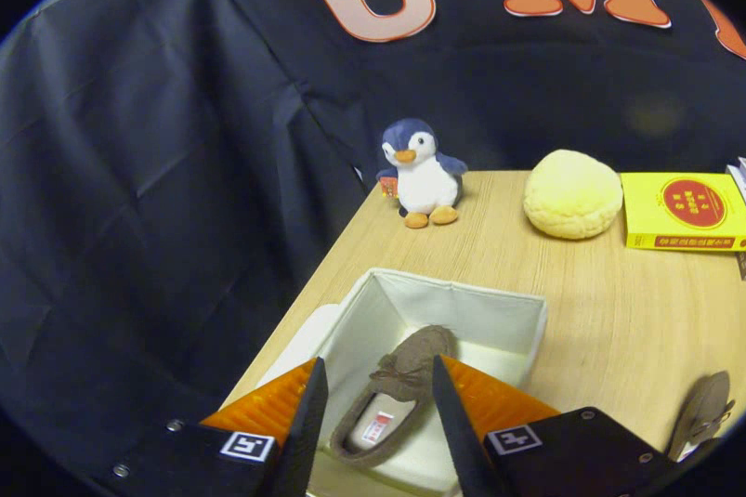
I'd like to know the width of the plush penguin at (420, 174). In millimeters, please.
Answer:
That'd be about 154 millimeters.
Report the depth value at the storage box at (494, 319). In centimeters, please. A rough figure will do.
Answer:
28 centimeters or so.
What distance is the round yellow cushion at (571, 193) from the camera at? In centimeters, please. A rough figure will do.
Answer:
It's roughly 37 centimeters from the lens.
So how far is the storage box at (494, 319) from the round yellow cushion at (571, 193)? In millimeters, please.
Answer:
Close to 251 millimeters.
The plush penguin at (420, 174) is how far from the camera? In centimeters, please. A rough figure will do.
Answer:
53 centimeters, roughly.
